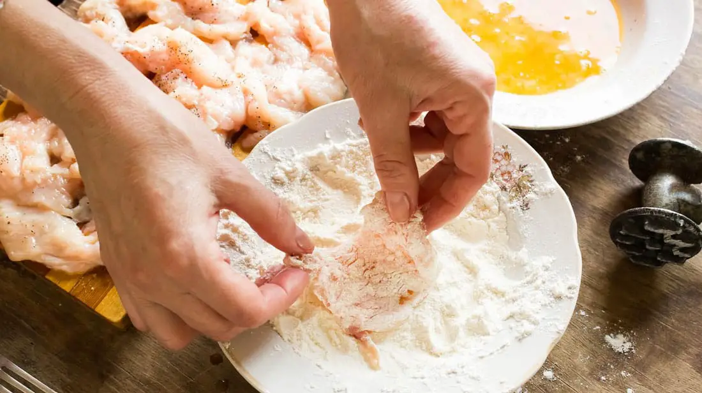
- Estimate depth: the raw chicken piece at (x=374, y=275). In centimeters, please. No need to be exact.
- The raw chicken piece at (x=374, y=275) lies at roughly 46 centimetres from the camera.
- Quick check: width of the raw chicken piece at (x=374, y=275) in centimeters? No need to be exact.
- The breadth of the raw chicken piece at (x=374, y=275) is about 6 centimetres.
